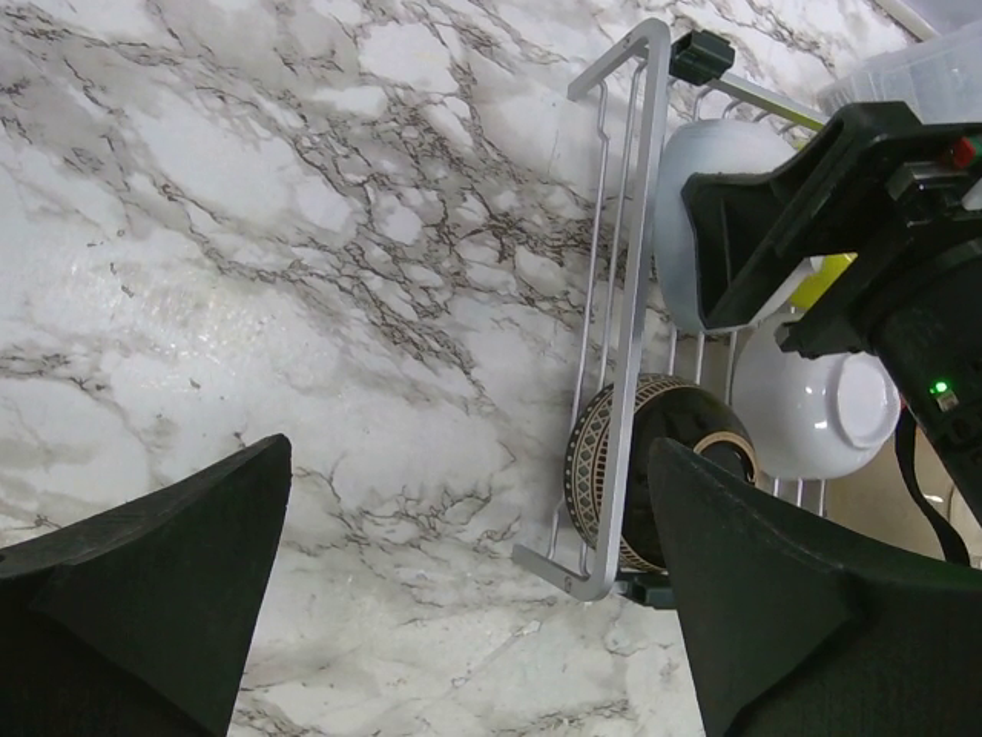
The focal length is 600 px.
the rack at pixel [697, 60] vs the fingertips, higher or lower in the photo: Higher
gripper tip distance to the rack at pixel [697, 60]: 11.3 inches
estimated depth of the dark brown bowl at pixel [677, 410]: 12.1 inches
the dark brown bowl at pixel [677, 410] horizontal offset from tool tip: Right by 3.9 inches
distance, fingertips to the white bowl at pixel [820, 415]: 10.8 inches
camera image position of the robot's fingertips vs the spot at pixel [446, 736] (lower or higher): Higher
